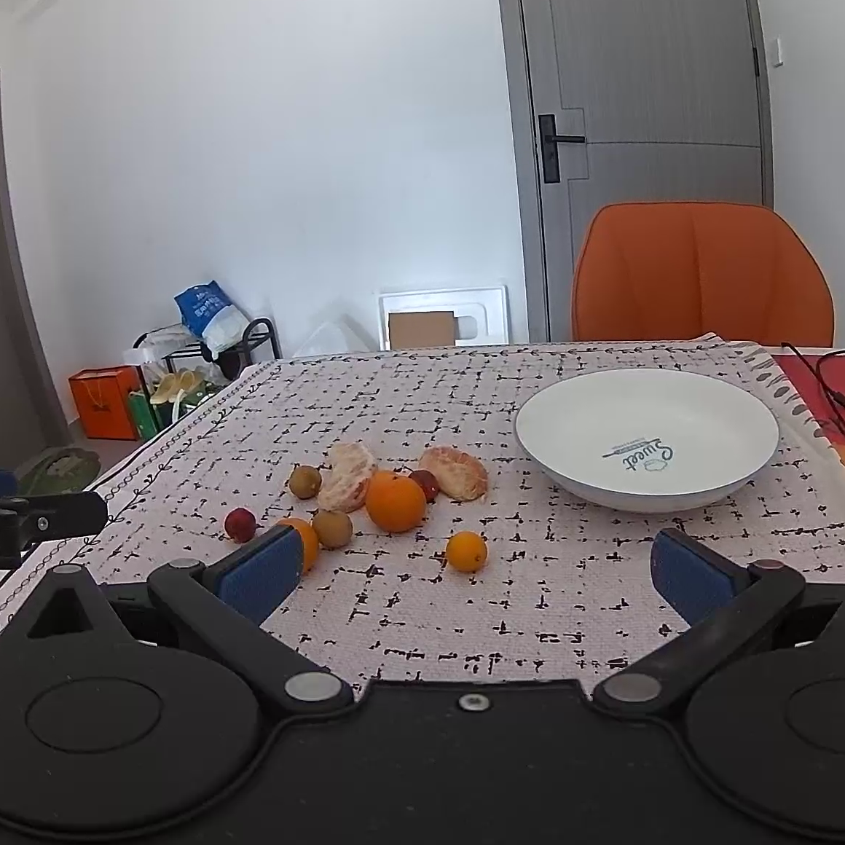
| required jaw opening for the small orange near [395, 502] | 0.042 m |
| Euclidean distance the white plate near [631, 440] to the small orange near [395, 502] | 0.202 m |
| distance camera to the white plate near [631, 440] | 0.437 m |
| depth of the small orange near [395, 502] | 0.357 m |
